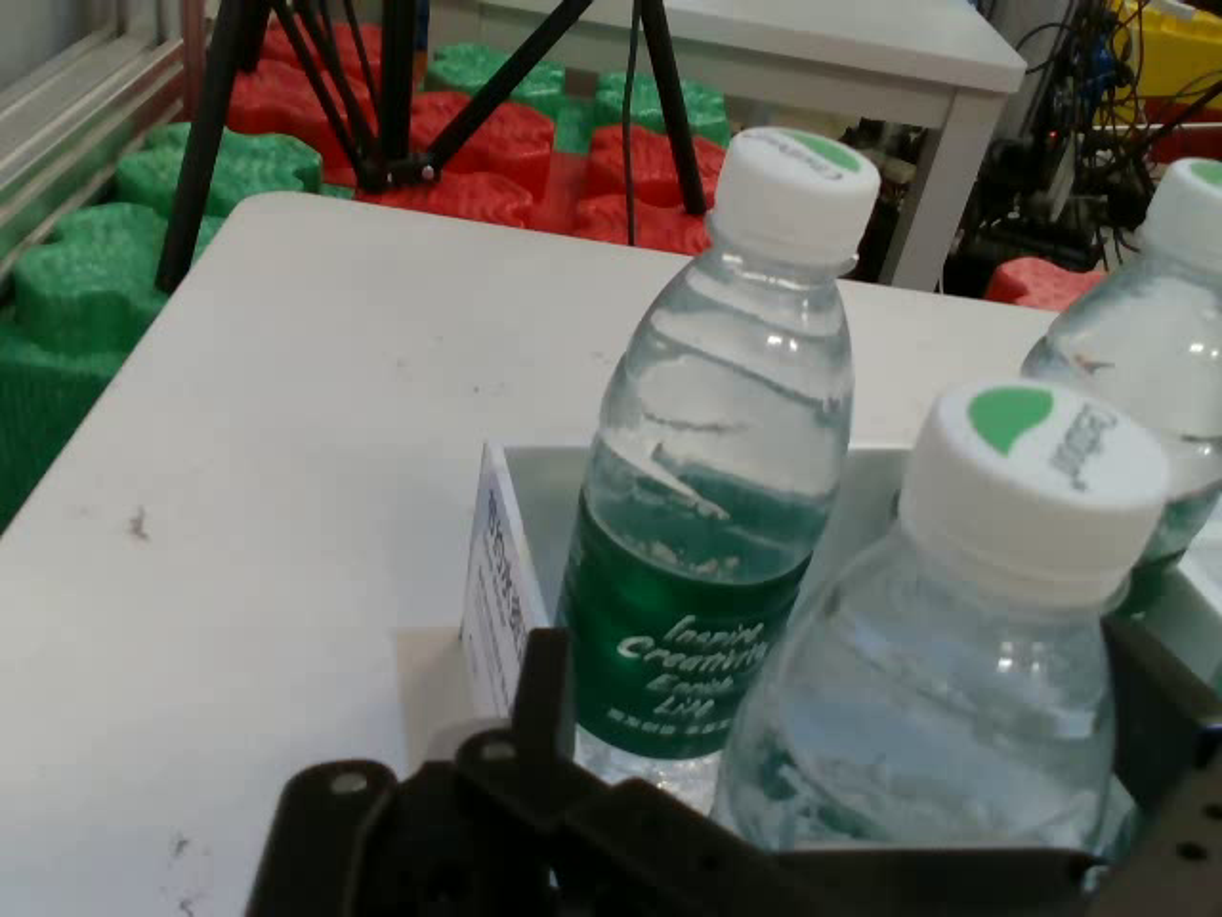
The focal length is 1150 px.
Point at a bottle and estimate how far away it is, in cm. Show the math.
Location: (718, 447)
Opposite edges: (600, 421), (832, 496)
Size in the image = √((832 - 600)² + (496 - 421)²) = 244 px
Physical size ≈ 5.7 cm
Depth = focal length × physical size / size in the image = 1150 × 5.7 / 244 = 26.9 cm
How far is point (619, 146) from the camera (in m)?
0.929
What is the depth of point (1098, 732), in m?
0.169
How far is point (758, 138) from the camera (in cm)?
24.0
